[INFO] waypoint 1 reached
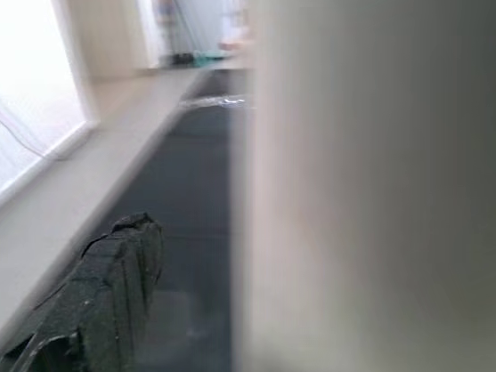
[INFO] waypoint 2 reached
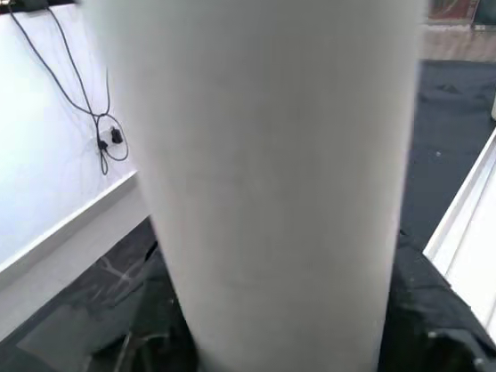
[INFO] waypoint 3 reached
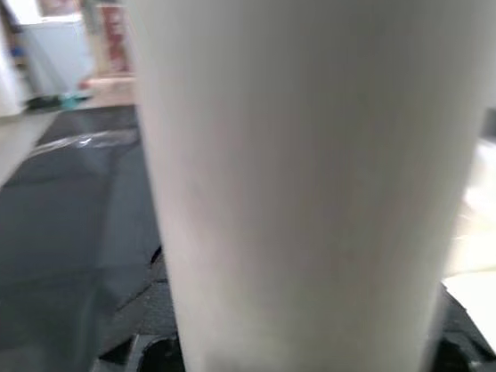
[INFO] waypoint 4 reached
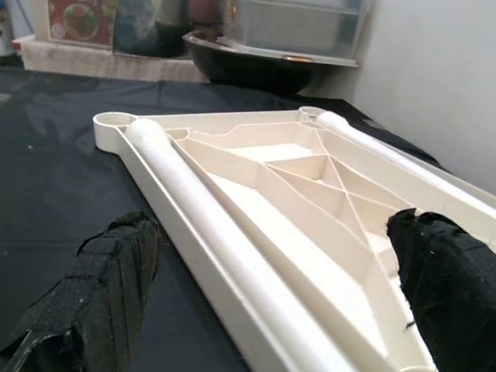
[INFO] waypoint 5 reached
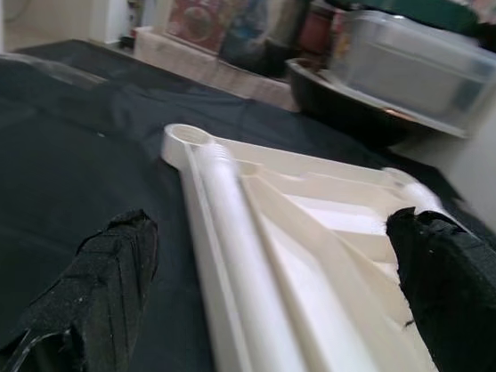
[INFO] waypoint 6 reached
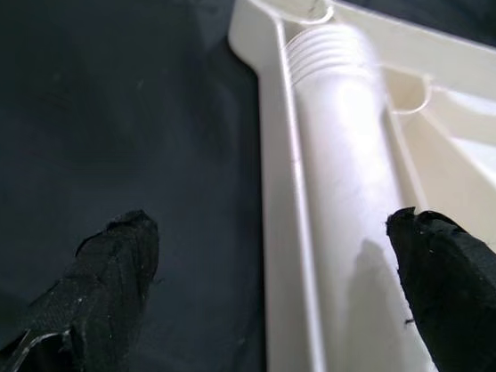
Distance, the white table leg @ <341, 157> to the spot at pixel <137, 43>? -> Roughly 133 millimetres.
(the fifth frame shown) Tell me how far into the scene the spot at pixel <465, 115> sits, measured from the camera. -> Somewhere near 700 millimetres.
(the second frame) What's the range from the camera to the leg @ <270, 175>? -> It's about 52 millimetres away.
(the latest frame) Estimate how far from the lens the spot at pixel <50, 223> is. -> I'd estimate 129 millimetres.
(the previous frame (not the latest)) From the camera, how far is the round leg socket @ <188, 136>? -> Around 431 millimetres.
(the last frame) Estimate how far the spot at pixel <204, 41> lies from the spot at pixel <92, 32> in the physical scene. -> I get 62 millimetres.
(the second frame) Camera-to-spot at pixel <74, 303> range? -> Close to 262 millimetres.
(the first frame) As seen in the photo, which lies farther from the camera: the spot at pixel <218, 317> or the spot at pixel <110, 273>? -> the spot at pixel <218, 317>
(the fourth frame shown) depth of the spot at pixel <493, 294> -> Looks like 66 millimetres.
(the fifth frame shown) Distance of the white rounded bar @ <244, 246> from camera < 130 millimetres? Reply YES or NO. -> NO
